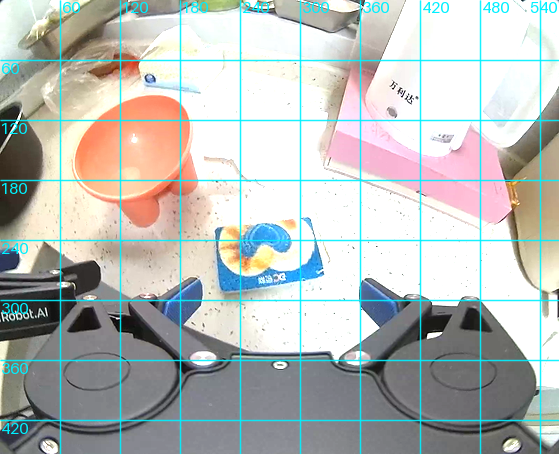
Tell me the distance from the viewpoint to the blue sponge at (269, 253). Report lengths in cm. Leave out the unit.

27.0

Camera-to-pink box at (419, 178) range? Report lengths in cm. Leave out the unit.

28.7

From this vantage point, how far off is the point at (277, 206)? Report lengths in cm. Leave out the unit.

30.8

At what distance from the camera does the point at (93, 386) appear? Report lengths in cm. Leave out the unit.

3.8

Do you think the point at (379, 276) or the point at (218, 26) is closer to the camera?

point at (379, 276)

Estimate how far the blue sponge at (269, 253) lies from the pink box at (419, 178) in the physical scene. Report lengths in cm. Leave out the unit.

20.3

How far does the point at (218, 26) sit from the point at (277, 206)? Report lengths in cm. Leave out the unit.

35.7

